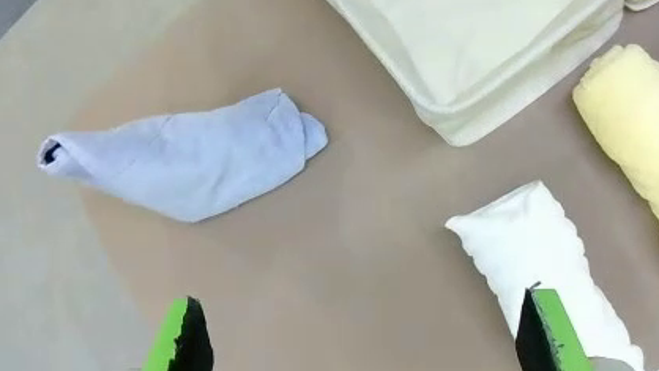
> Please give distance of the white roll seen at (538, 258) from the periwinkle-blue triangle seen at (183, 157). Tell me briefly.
Best guess: 31.5 cm.
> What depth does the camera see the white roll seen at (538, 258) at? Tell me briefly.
It's roughly 44.5 cm from the lens.
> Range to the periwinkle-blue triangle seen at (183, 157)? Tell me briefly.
49.1 cm from the camera.
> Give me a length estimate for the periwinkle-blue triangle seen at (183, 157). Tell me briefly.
Roughly 22.5 cm.
